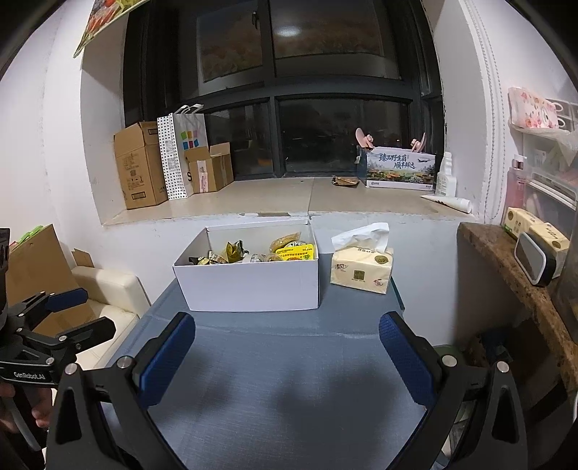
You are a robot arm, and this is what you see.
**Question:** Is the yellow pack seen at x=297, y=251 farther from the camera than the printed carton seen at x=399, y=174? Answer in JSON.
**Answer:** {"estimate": false}

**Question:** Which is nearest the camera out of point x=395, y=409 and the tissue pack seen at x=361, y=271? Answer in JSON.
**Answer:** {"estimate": "point x=395, y=409"}

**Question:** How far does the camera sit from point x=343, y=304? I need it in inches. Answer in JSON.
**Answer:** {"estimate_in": 17.6}

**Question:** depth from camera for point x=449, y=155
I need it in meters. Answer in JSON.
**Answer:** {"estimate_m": 0.587}

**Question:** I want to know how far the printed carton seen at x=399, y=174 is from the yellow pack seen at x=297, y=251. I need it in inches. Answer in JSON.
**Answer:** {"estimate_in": 23.4}

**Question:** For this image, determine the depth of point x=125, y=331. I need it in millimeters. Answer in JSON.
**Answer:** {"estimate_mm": 736}

